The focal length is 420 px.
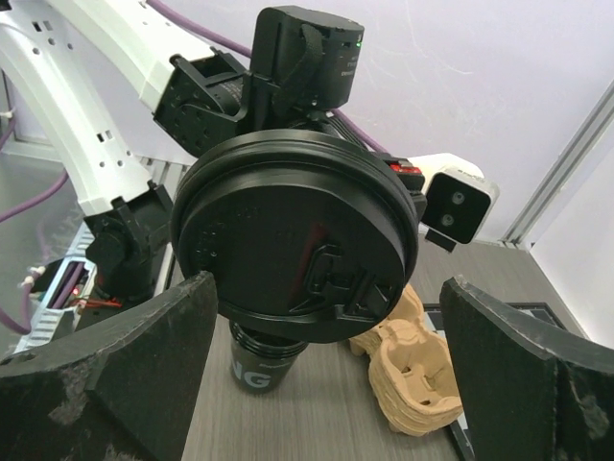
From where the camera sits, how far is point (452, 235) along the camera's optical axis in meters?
0.28

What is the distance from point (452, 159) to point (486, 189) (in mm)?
31

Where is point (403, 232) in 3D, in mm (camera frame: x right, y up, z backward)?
(29, -1, -122)

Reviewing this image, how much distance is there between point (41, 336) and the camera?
1.522ft

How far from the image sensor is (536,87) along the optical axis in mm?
721

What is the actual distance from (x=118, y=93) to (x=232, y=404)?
20.79 inches

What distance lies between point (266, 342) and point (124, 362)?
31.9 cm

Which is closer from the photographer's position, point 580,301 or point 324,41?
point 324,41

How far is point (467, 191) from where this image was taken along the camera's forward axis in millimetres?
262

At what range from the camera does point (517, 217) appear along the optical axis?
909 millimetres

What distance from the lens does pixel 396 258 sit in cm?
12.1

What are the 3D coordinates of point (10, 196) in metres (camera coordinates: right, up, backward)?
(-0.423, 0.048, -0.619)

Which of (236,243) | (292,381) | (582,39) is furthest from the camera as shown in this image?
(582,39)

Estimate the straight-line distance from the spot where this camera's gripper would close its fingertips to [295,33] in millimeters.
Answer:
186

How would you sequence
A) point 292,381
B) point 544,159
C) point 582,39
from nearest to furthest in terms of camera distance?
point 292,381 < point 582,39 < point 544,159

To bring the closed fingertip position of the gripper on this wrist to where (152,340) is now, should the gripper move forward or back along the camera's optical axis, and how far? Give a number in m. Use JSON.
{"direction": "back", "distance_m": 0.049}

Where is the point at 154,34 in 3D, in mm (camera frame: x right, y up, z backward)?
(-115, 150, -325)

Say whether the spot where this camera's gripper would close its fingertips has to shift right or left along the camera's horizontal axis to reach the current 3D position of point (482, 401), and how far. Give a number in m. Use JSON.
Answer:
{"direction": "right", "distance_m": 0.039}

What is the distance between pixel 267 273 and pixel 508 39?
2.330ft

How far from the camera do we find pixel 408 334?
48.9cm

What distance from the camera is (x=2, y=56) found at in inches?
15.22

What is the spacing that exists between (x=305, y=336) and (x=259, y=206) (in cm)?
6.1

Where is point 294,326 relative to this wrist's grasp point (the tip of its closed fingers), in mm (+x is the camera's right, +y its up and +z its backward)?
(-12, -16, -8)

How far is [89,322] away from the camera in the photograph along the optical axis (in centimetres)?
48.6

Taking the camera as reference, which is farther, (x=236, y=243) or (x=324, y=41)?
(x=324, y=41)

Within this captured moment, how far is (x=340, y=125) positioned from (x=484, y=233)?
0.73m

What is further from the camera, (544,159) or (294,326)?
(544,159)
